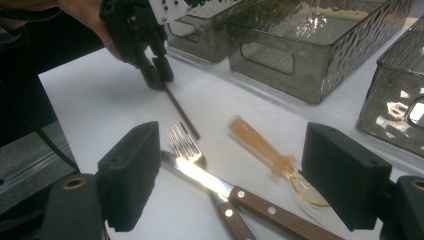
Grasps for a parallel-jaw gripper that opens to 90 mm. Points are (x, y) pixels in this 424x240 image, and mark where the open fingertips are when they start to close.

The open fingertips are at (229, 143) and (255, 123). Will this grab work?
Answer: Yes

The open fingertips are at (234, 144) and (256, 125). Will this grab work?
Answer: Yes

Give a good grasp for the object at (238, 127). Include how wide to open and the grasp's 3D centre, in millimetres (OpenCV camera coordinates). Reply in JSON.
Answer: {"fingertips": [[243, 160], [277, 137]], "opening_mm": 47, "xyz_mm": [52, 29, 226]}

